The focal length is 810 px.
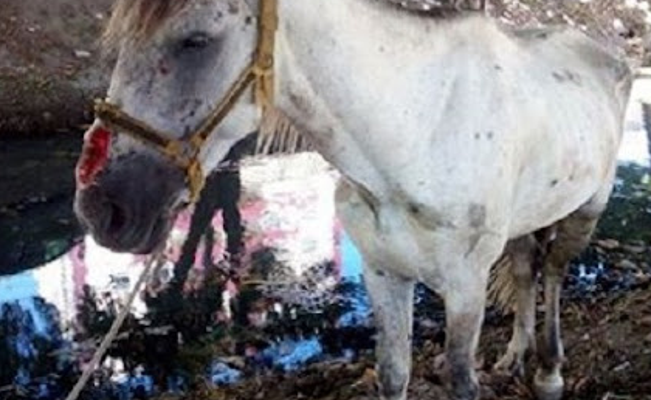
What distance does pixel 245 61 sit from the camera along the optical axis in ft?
6.90

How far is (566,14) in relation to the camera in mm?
15724

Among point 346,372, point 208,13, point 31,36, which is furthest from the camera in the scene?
point 31,36

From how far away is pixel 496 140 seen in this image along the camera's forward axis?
2.66 m

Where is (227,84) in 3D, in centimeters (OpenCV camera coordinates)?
(-25, -30, 209)

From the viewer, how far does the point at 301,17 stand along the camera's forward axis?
7.33ft

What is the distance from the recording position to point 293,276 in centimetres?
619

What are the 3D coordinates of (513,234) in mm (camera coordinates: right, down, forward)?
(741, 137, 3220)

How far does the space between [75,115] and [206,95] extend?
28.4 feet

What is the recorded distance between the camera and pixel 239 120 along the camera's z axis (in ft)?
7.10

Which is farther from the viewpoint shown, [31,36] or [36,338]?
[31,36]

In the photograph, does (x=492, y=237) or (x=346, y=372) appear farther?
(x=346, y=372)

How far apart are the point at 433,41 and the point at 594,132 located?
46.6 inches

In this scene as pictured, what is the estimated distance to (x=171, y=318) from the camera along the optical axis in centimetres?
551

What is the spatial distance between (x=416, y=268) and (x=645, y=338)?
215 cm

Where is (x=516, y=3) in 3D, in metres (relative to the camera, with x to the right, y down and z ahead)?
(3.61, -3.70, 15.35)

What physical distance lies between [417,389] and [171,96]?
2.37m

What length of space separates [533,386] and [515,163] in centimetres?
149

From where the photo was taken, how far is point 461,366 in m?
3.00

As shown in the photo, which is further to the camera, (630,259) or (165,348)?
(630,259)

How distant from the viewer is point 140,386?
15.4 feet

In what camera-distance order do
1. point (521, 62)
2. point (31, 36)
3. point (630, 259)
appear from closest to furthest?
point (521, 62)
point (630, 259)
point (31, 36)

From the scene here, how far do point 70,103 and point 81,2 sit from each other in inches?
78.3
